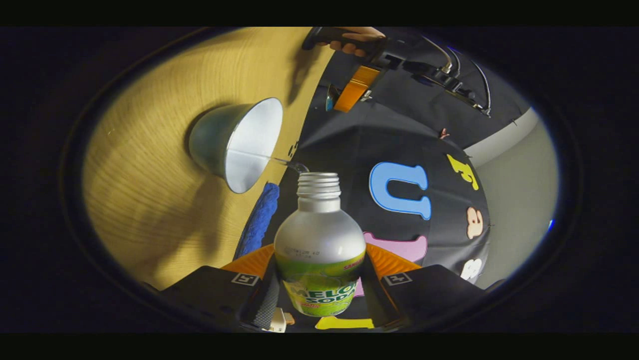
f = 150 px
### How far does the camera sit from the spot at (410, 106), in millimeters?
544 millimeters.

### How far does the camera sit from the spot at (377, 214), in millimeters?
508 millimeters.

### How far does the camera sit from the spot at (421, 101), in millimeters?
509 millimeters.

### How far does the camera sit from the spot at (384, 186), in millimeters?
555 millimeters.

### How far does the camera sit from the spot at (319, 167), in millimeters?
595 millimeters.

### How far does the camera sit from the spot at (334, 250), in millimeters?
85 millimeters.

